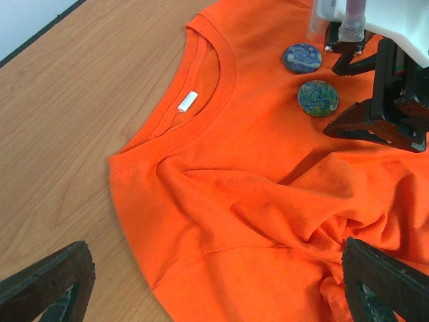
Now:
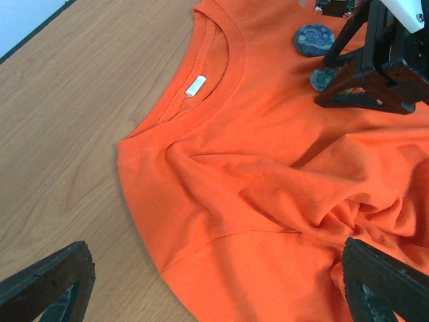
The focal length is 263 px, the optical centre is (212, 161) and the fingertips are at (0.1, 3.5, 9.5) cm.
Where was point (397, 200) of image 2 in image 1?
[382, 216]
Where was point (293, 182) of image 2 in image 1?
[283, 198]
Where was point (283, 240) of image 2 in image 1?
[274, 255]
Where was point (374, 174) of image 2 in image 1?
[360, 191]
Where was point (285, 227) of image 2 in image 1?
[275, 242]
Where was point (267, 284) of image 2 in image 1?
[258, 299]
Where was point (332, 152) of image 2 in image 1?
[319, 170]
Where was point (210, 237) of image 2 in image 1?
[201, 252]
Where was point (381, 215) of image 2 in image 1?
[367, 230]
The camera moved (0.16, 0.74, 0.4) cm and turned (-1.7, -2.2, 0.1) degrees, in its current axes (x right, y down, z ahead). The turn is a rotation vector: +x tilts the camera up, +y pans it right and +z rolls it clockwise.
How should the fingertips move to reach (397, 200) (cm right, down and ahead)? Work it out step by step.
Match in image 1: (382, 216)
Lens distortion: small
Corrected for the turn = (382, 216) rotated by (1.7, 2.2, -0.1) degrees = (396, 209)
Disparity in y = 209 − 200 = 9 px, too small to triangulate
Depth ≈ 21.2 cm
Right of the camera ≈ 15.1 cm
Down from the camera ≈ 3.2 cm
From the fingertips = (right, down, depth) − fingertips = (15.1, 3.2, 21.2) − (0.1, 3.5, 9.5) = (15.0, -0.3, 11.7) cm
If I closed now, would that point be between the fingertips? no
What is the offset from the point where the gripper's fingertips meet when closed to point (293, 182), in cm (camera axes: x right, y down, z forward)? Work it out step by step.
Match in image 1: (283, 198)
Lens distortion: small
Corrected for the turn = (283, 198) rotated by (1.7, 2.2, -0.1) degrees = (294, 190)
Disparity in y = 190 − 182 = 8 px, too small to triangulate
Depth ≈ 21.4 cm
Right of the camera = (x − centre x) × depth ÷ focal length = (293 − 212) × 21.4 ÷ 263 = 6.6 cm
Down from the camera = (y − centre y) × depth ÷ focal length = (182 − 161) × 21.4 ÷ 263 = 1.7 cm
From the fingertips = (right, down, depth) − fingertips = (6.6, 1.7, 21.4) − (0.1, 3.5, 9.5) = (6.5, -1.8, 11.9) cm
If I closed now, would that point be between the fingertips? no
